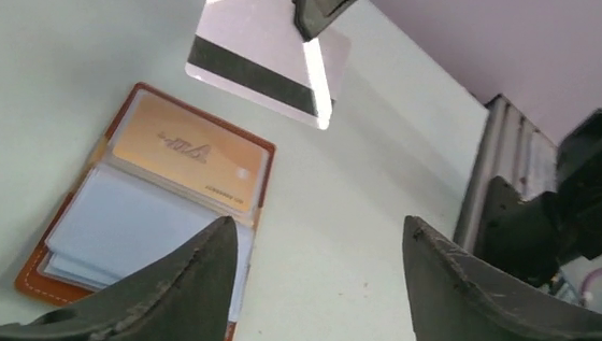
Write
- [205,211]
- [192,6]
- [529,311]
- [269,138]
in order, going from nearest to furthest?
[529,311]
[205,211]
[269,138]
[192,6]

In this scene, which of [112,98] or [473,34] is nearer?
[112,98]

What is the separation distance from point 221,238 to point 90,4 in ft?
0.908

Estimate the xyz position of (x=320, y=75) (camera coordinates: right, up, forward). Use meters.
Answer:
(0.011, 0.050, 0.242)

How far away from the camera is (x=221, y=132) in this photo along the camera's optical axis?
31.2 cm

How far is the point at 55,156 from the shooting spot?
0.254 meters

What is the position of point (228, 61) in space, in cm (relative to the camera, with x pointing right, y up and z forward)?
(-3.3, 5.0, 21.4)

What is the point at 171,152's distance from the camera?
0.282 meters

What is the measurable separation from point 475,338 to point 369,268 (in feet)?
0.842

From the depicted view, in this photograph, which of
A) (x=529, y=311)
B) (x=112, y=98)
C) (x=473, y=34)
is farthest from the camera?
(x=473, y=34)

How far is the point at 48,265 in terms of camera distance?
21.1 cm

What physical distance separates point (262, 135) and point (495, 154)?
0.318 metres

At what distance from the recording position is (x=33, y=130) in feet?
0.840

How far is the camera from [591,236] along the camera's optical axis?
1.106 feet

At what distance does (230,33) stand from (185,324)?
15.3 centimetres

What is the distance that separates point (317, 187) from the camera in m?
0.348

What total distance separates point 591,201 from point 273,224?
0.771ft

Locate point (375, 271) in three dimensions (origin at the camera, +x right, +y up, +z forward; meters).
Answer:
(0.054, -0.073, 0.330)

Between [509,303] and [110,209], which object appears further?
[110,209]

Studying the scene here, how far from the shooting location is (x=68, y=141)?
0.263 m

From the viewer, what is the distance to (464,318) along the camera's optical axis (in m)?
0.082
